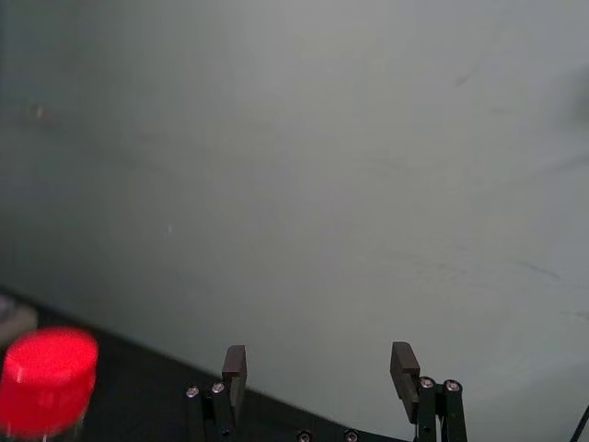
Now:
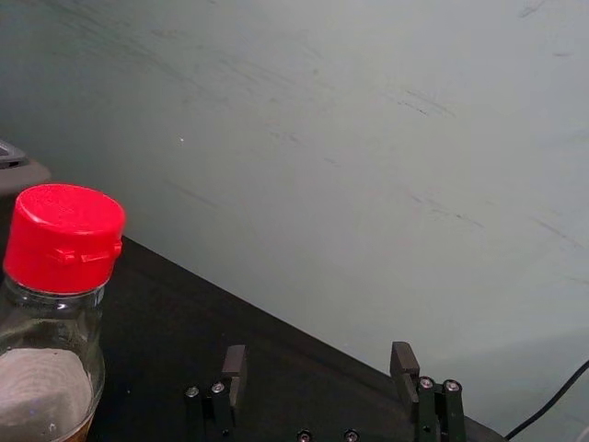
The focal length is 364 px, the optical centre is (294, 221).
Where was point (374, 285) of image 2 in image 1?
[373, 345]
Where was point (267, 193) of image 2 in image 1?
[257, 268]
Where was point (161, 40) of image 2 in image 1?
[144, 143]
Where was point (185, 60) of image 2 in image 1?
[167, 157]
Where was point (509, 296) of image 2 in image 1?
[508, 337]
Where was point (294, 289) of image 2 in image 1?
[295, 359]
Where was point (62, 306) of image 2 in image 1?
[45, 438]
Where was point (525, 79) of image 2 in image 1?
[474, 135]
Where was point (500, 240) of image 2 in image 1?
[486, 284]
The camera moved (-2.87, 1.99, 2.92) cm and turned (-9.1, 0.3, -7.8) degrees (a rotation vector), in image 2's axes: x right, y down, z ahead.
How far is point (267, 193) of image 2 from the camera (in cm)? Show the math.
Same point in image 1: (257, 268)
Lens distortion: small
Without the rotation = (257, 268) rotated by (9.1, -0.3, 7.8) degrees = (253, 205)
Parallax in x = 253 - 267 = -14 px
Pixels from centre = 253 - 294 = -41 px
Depth = (focal length * move right - pixels from centre * move ahead) / parallax = (364 * (-2.87) - (-41) * 2.92) / (-14) = (-1044.68 - (-119.72)) / (-14) = -924.96 / (-14) = 66.1 cm
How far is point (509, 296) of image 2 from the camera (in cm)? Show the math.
Same point in image 1: (508, 337)
Lens distortion: small
Without the rotation = (508, 337) rotated by (9.1, -0.3, 7.8) degrees = (483, 302)
Parallax in x = 483 - 509 = -26 px
Pixels from centre = 483 - 294 = 189 px
Depth = (focal length * move right - pixels from centre * move ahead) / parallax = (364 * (-2.87) - 189 * 2.92) / (-26) = (-1044.68 - 551.88) / (-26) = -1596.56 / (-26) = 61.4 cm
